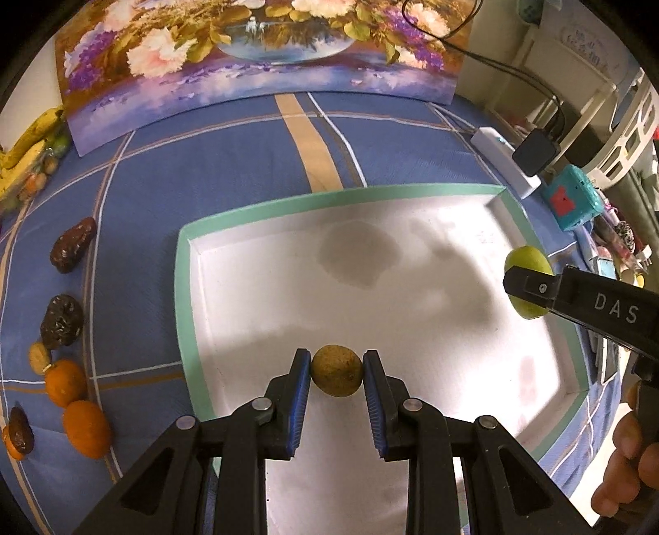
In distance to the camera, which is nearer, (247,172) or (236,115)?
(247,172)

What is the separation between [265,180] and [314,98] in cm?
17.5

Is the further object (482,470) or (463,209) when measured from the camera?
(463,209)

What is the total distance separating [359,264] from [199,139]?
0.205 metres

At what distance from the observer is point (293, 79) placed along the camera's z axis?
23.7cm

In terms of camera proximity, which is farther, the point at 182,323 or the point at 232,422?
the point at 182,323

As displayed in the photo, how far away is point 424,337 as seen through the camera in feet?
0.521

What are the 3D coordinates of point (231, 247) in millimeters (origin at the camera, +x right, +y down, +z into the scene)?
(-68, -28, 159)

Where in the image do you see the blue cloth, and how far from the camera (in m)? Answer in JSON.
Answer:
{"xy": [247, 165], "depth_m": 0.186}

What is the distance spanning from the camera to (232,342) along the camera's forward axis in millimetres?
138

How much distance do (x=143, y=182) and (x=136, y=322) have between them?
0.433 feet

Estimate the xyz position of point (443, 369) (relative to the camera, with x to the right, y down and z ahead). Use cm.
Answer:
(7.4, 5.4, 15.2)

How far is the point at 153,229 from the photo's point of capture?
0.155 meters

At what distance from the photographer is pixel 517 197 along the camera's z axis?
0.256 meters

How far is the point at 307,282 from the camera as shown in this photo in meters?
0.160

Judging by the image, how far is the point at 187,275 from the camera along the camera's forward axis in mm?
130

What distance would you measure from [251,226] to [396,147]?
178 mm

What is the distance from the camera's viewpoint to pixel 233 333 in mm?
140
